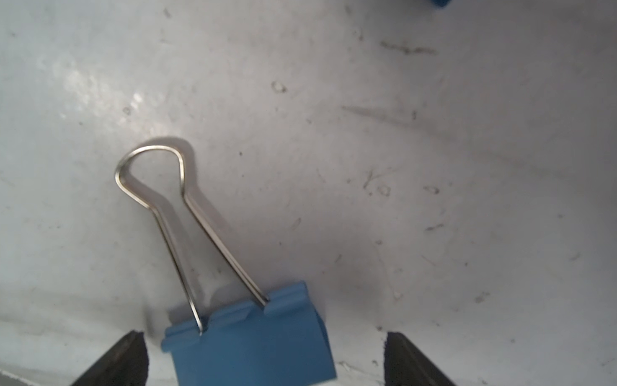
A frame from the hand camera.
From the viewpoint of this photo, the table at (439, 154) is 3.2 in away.
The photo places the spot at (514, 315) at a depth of 4.3 in.
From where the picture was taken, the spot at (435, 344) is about 4.4 in away.
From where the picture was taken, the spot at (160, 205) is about 2.9 in away.
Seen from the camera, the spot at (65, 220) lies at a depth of 2.7 in.
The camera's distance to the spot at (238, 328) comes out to 3.4 in.
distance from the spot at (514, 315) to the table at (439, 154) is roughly 2.7 in
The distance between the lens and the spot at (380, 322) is 4.1 in.
